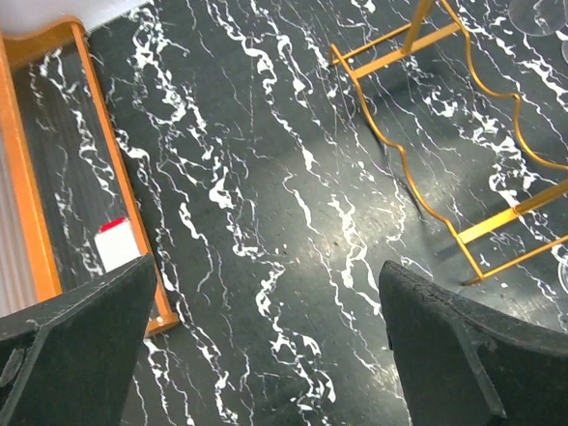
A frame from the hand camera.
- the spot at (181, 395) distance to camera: 0.444 meters
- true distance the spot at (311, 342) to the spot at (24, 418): 0.401 meters
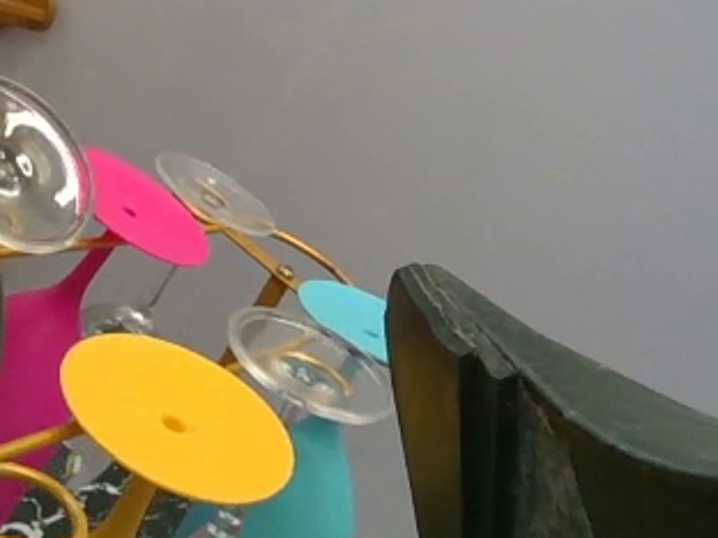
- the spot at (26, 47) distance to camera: 0.885 meters
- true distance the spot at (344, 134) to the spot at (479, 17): 0.149 meters
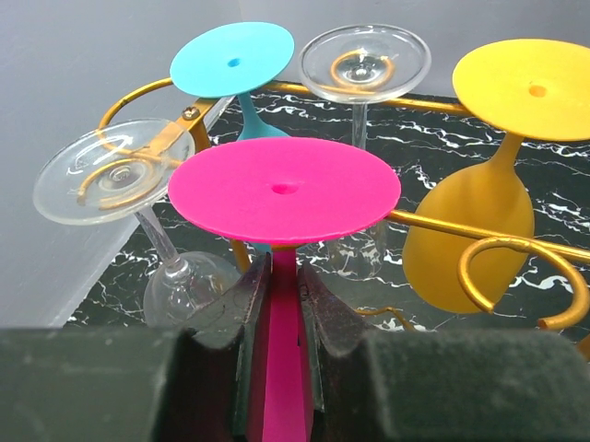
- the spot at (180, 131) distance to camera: 0.169 meters
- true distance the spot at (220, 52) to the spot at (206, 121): 0.555 meters
